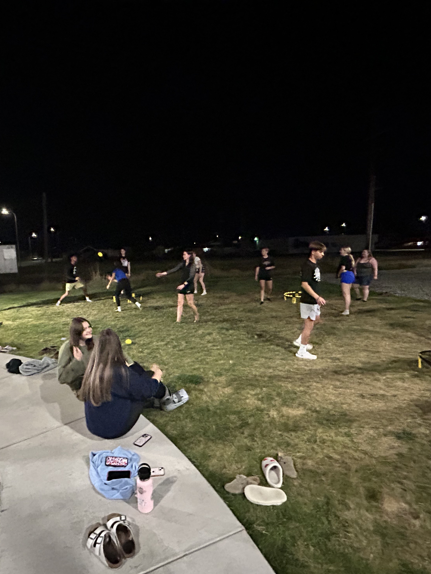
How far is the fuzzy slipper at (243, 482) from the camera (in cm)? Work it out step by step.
Opposite edges: (227, 491), (257, 475)
Real span across the view ≈ 32.3 cm
Span in pixels = √((257 - 227)² + (491 - 475)²) = 34 px
Focal length ≈ 360 px
Depth = focal length · real span / span in pixels = 360 · 32.3 / 34 = 342.0 cm
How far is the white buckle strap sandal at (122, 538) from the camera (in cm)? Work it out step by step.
Opposite edges: (109, 514), (134, 555)
Real span across the view ≈ 35.7 cm
Span in pixels = √((134 - 109)² + (555 - 514)²) = 48 px
Depth = focal length · real span / span in pixels = 360 · 35.7 / 48 = 267.8 cm
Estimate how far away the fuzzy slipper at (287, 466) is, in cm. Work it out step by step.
Opposite edges: (282, 452), (293, 478)
Real span across the view ≈ 29.0 cm
Span in pixels = √((293 - 282)² + (478 - 452)²) = 28 px
Depth = focal length · real span / span in pixels = 360 · 29.0 / 28 = 372.9 cm
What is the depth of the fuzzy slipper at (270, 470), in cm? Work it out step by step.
Opposite edges: (266, 457), (279, 487)
Real span across the view ≈ 32.0 cm
Span in pixels = √((279 - 266)² + (487 - 457)²) = 33 px
Depth = focal length · real span / span in pixels = 360 · 32.0 / 33 = 349.1 cm
